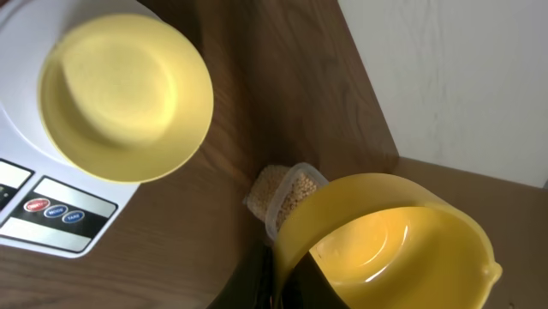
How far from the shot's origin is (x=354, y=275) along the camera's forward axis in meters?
0.111

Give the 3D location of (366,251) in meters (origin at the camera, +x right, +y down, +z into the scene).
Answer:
(0.035, 0.037, 0.107)

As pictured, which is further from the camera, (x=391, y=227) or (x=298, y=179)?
(x=298, y=179)

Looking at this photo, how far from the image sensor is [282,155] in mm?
464

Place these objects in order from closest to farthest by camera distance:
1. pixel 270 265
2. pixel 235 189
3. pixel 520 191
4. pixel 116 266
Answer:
pixel 270 265 → pixel 116 266 → pixel 235 189 → pixel 520 191

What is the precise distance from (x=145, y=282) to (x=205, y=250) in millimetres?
86

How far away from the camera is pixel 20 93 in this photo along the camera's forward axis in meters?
0.186

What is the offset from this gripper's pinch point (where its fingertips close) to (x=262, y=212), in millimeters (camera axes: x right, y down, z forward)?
(-18, 49, 304)

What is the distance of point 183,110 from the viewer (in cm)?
25.0

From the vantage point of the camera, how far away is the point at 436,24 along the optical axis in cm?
42.1

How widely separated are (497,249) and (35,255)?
3.008ft

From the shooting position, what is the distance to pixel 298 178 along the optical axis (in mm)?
410

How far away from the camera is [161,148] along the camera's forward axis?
0.793 feet

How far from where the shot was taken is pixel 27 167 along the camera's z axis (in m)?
0.208

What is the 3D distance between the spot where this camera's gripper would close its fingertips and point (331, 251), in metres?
0.025

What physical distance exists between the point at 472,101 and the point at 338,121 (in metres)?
0.260

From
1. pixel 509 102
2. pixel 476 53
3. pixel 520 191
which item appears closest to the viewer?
pixel 476 53

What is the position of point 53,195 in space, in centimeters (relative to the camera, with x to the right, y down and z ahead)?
(-18.3, 3.3, 22.6)

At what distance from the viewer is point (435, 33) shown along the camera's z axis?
1.429ft

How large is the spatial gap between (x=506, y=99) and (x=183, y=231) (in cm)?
58.4

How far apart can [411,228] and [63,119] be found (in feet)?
0.722

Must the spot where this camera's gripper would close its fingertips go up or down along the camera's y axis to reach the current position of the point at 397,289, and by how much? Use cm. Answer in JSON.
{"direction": "down", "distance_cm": 2.1}

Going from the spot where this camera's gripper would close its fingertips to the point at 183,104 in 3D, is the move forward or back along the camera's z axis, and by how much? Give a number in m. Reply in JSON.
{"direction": "forward", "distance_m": 0.154}

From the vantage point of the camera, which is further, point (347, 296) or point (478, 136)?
point (478, 136)

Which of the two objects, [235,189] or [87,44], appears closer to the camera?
[87,44]

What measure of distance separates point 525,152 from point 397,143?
31.0 cm

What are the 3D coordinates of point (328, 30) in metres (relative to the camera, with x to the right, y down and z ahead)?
(0.088, -0.208, 0.466)
